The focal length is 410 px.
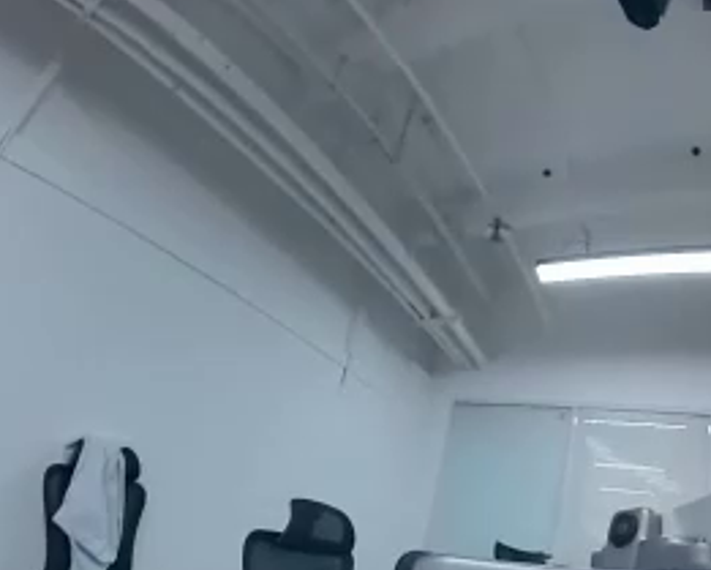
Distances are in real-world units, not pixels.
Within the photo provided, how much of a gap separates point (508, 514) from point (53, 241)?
11.907 feet

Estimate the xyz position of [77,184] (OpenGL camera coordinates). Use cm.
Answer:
(-124.0, 54.3, -171.2)

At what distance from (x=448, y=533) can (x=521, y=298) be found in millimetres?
2291

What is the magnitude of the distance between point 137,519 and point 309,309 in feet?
5.749

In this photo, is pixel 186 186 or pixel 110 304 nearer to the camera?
pixel 110 304

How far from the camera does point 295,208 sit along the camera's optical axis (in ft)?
9.623

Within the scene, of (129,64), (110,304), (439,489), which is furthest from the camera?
(439,489)

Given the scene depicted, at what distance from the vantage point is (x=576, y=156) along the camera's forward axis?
9.880 feet

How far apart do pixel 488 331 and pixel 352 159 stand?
80.72 inches

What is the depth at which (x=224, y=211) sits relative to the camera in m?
2.404

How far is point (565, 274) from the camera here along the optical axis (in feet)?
8.859

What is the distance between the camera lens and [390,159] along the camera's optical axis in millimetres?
2748

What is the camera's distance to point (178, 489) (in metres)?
1.726

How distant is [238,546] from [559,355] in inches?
120.69

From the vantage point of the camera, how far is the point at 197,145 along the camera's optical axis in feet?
7.685

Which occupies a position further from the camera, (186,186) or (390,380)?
(390,380)

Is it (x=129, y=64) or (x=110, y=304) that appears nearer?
(x=110, y=304)

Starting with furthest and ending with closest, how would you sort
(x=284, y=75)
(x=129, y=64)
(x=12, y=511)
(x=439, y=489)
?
(x=439, y=489) → (x=284, y=75) → (x=129, y=64) → (x=12, y=511)

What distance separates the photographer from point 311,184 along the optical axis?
2309 mm

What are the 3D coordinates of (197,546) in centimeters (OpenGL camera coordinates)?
(-79.2, -131.3, -170.4)

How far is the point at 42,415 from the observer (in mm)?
1329

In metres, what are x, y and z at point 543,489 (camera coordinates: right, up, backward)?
(1.587, -1.538, -2.992)

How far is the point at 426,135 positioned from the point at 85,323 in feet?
8.528
